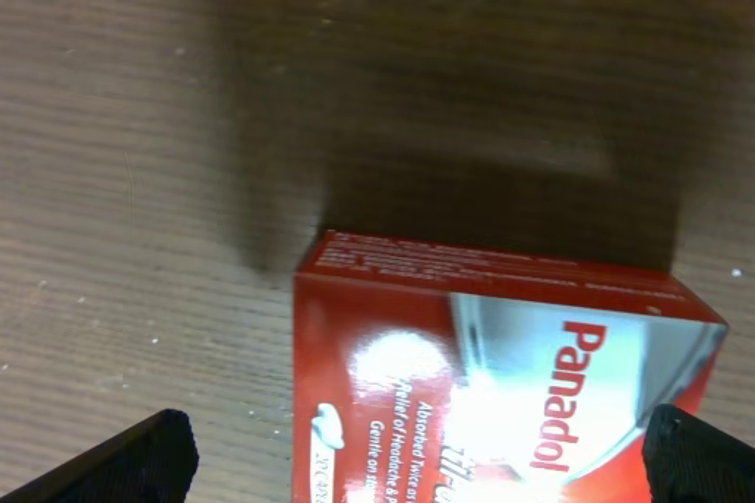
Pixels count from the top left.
> Are my fingertips within 0.05 m of the red-and-silver box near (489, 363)? (yes/no)
yes
